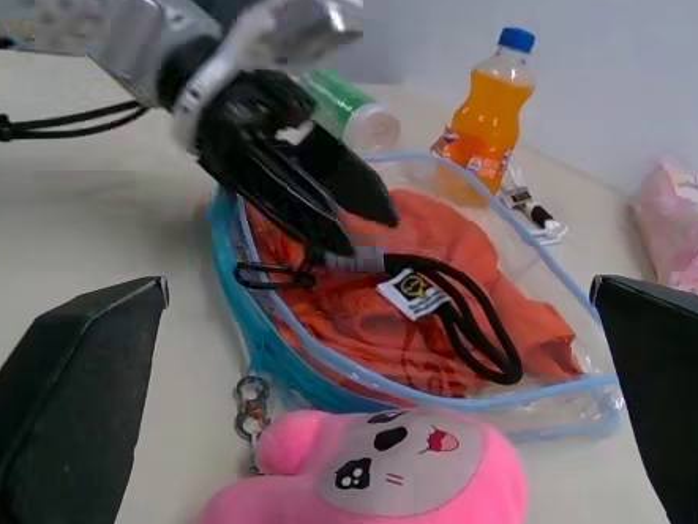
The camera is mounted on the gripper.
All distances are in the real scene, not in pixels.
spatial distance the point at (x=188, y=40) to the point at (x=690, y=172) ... 62.2 centimeters
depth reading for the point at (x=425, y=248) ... 39.8 centimeters
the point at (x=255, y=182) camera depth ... 30.2 centimeters
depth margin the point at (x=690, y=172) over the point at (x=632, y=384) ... 62.2 centimeters
